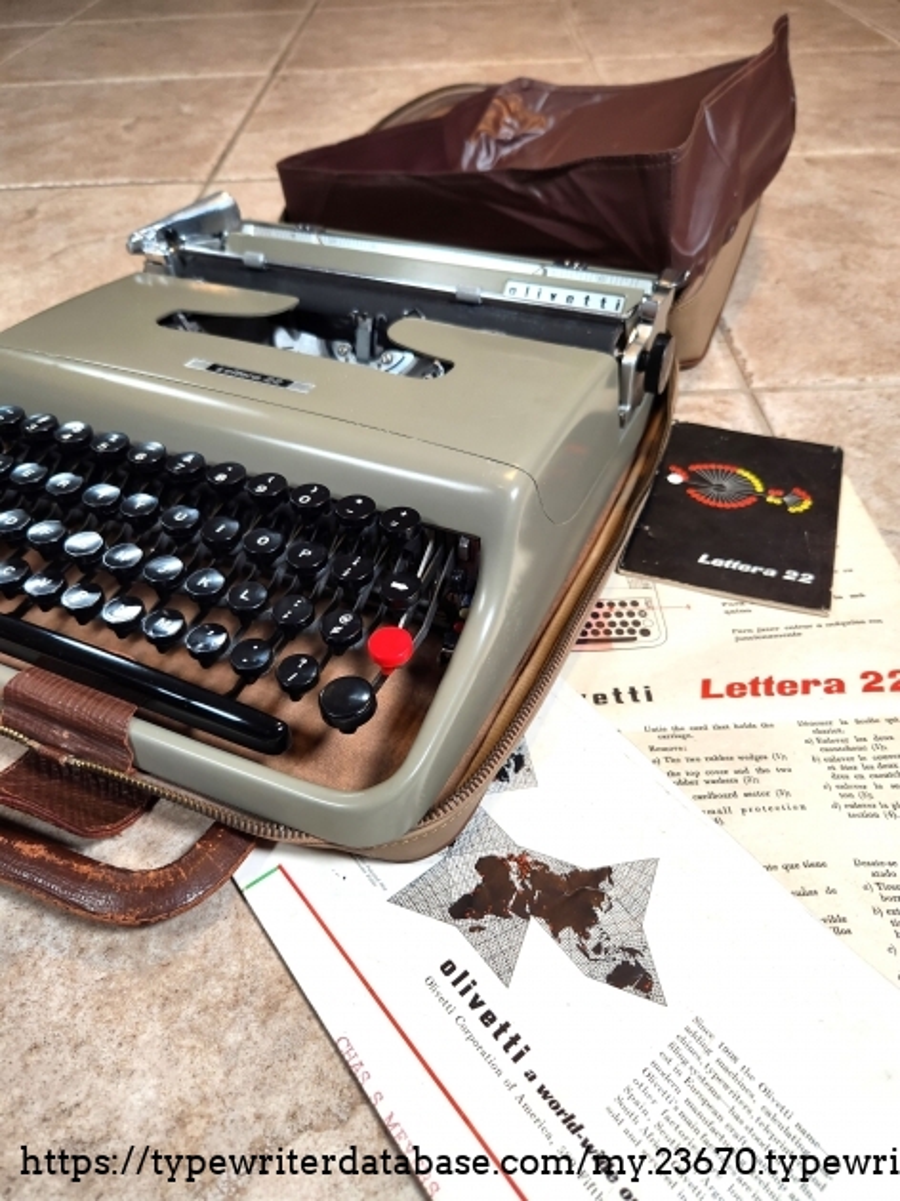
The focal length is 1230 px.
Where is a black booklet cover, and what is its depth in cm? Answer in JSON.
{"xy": [742, 517], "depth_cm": 75.0}
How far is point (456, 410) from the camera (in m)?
0.613
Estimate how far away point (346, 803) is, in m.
0.539
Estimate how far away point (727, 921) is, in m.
0.561
